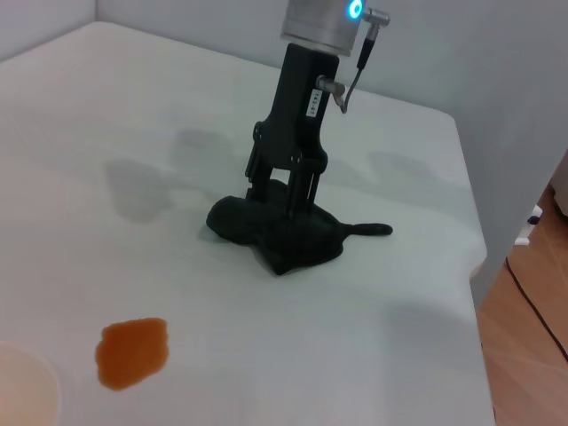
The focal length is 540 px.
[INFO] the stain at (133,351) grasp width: 44 mm
